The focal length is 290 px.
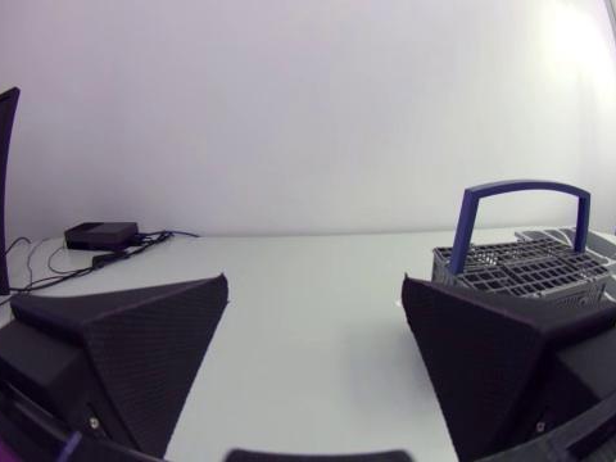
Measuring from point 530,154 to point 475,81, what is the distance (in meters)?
0.32

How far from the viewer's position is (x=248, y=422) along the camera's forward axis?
9.34 inches

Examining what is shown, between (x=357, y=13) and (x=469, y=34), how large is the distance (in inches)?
13.96

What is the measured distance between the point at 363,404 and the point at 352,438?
45 millimetres

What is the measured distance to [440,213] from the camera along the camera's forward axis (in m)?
0.80

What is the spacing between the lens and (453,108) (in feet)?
2.31

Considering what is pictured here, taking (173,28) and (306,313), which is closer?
(306,313)

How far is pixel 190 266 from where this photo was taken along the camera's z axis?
1.996ft

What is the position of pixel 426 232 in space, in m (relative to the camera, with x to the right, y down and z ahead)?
(0.337, 0.009, 0.781)

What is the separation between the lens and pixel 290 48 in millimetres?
663

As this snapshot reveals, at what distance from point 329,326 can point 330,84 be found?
1.965 ft

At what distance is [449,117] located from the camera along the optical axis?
71.2 centimetres

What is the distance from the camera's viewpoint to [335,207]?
793 mm

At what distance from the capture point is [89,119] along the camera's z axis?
70.8 centimetres

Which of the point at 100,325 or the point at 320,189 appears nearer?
the point at 100,325

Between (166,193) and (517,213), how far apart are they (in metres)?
1.13

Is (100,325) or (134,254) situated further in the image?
(134,254)

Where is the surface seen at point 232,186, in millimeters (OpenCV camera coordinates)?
(-207, -120, 777)

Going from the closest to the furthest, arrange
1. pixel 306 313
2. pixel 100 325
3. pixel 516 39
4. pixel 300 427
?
pixel 100 325 → pixel 300 427 → pixel 306 313 → pixel 516 39

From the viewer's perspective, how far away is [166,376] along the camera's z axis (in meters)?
0.07

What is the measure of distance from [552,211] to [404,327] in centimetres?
88.7

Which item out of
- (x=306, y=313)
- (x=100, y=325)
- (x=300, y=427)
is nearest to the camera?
(x=100, y=325)

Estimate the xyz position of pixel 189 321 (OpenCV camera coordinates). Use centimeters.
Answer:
(-3.5, 2.7, 7.9)
